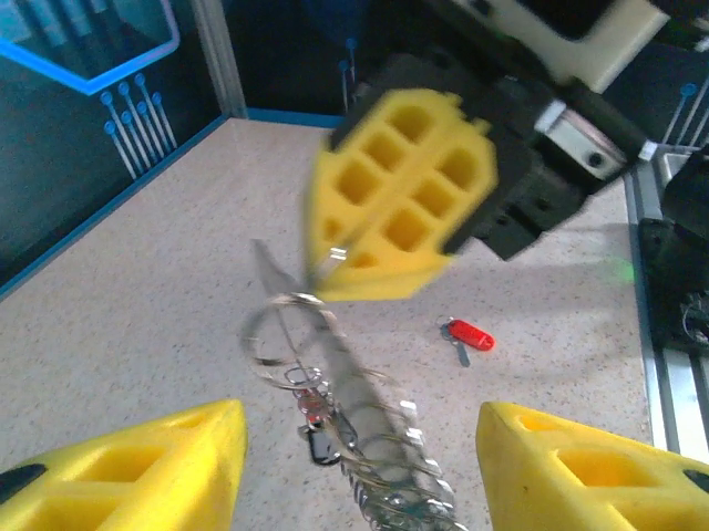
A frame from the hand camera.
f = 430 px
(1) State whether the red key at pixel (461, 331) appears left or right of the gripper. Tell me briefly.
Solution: To line up with the red key at pixel (461, 331), the gripper must shift right.
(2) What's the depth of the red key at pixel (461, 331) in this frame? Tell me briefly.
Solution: The z-distance from the camera to the red key at pixel (461, 331) is 43.4 cm.
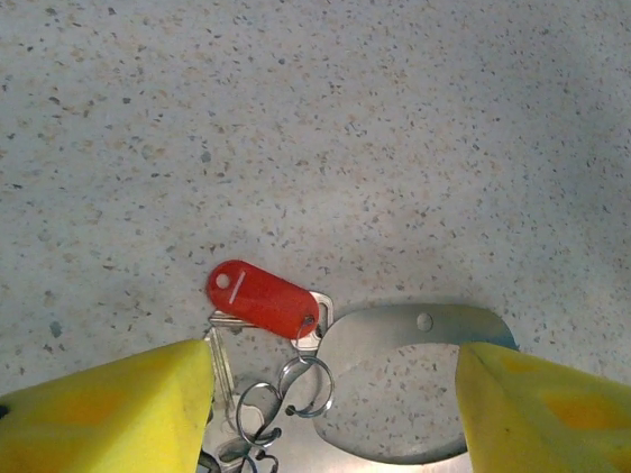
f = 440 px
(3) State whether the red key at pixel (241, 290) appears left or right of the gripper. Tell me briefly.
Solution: To line up with the red key at pixel (241, 290), the gripper must shift left.
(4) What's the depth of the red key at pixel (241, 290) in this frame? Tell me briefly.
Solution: The z-distance from the camera to the red key at pixel (241, 290) is 18.1 cm.
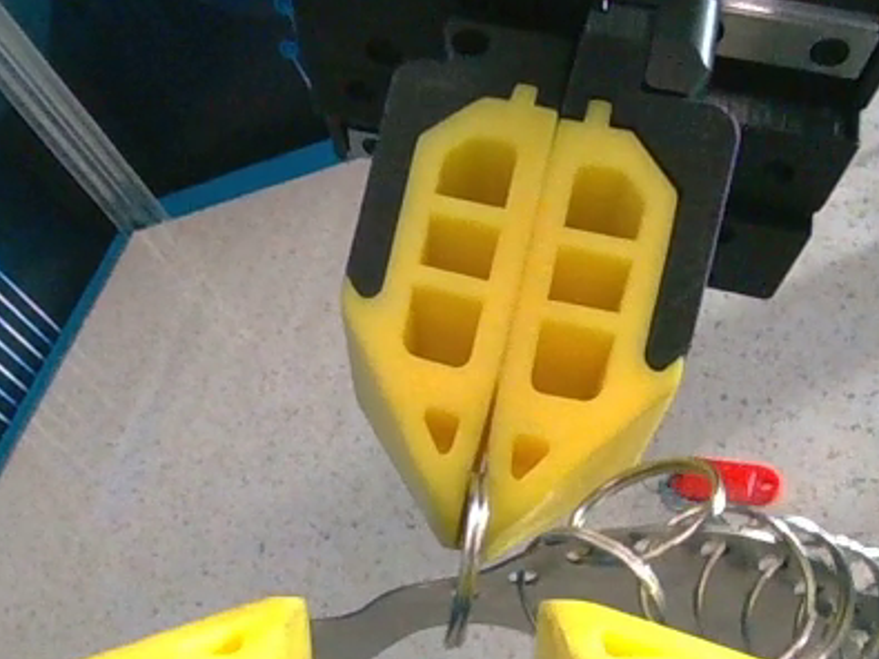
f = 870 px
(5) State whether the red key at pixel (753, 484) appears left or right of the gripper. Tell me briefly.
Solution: To line up with the red key at pixel (753, 484), the gripper must shift right.
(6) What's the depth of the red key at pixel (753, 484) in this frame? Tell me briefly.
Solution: The z-distance from the camera to the red key at pixel (753, 484) is 38.9 cm.
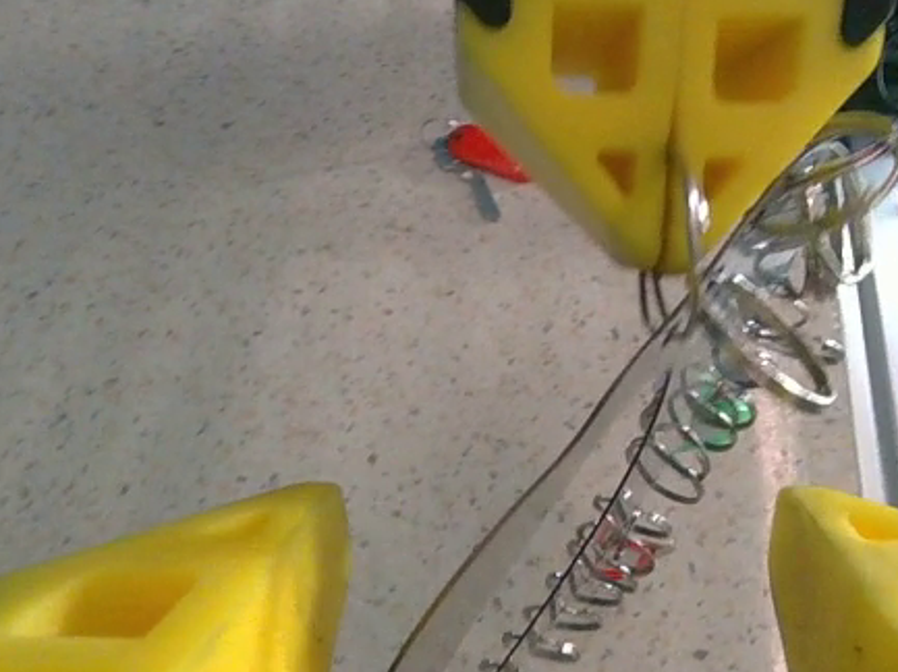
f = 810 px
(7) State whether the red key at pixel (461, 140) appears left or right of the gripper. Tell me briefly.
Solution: To line up with the red key at pixel (461, 140), the gripper must shift left.
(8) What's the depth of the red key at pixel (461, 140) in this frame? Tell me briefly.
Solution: The z-distance from the camera to the red key at pixel (461, 140) is 38.6 cm.
